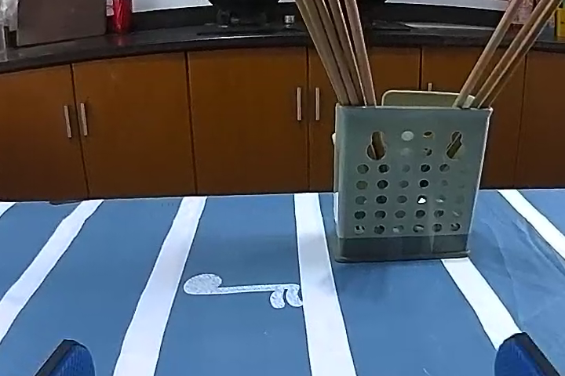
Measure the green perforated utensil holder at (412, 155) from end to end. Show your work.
Actual size: about 15.5 cm
Opposite edges: (411, 258), (413, 90)
Apparent size = sqrt((413 - 411)^2 + (258 - 90)^2) = 168 px
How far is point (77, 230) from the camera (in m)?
0.490
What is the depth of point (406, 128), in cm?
38.4
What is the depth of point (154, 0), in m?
1.853
